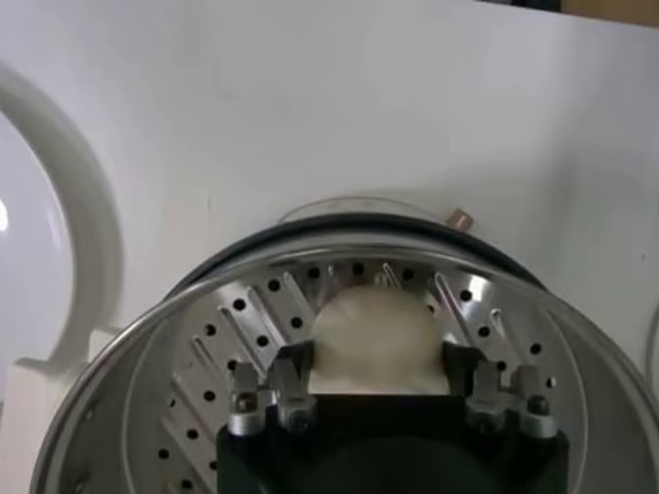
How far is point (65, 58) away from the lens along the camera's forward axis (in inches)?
14.29

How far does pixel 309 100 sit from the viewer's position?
0.36 m

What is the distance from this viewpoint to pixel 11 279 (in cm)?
39.7

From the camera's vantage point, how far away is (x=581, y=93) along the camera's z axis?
0.35 m

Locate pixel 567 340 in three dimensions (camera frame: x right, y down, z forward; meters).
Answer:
(0.138, 0.054, 0.245)

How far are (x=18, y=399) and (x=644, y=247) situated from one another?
1.540ft

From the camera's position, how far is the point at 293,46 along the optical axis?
13.97 inches

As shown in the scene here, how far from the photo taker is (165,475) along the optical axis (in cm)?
27.9

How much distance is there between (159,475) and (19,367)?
4.54 inches

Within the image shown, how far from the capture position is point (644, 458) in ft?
0.68

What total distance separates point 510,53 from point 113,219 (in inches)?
14.31

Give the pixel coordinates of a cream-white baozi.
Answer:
(377, 329)

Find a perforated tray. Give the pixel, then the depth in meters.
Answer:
(246,324), 0.256 meters

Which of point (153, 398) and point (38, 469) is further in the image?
point (153, 398)

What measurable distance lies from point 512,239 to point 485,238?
24mm

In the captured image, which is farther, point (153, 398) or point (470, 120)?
point (470, 120)

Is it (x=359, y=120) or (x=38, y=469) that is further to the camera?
(x=359, y=120)

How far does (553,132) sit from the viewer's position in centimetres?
36.2

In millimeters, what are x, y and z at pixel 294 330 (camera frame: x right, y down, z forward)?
(-20, 48, 255)
